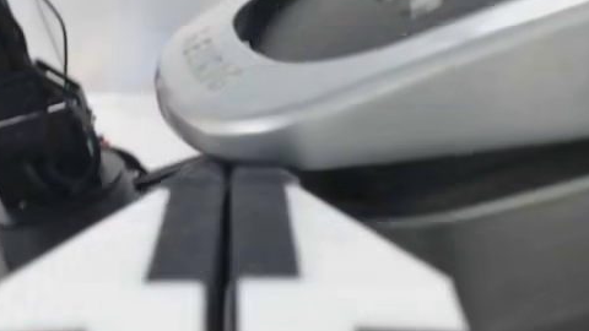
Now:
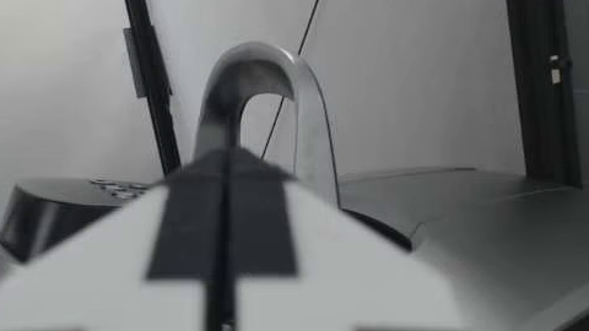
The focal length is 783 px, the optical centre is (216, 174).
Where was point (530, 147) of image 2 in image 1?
out of view
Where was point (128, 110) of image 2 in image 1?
out of view
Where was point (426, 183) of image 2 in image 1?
out of view
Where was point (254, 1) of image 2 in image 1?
out of view
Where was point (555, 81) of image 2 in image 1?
out of view
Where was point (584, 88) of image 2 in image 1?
out of view
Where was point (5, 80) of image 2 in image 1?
out of view
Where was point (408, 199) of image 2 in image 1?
out of view
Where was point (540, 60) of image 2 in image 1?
out of view
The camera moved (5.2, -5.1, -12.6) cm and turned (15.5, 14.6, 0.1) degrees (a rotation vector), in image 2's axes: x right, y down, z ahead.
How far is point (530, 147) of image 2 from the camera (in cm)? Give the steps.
In image 1: out of view, so can't triangulate
Depth ≈ 41.7 cm
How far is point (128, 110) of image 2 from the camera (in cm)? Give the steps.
In image 1: out of view, so can't triangulate
Depth ≈ 94.9 cm
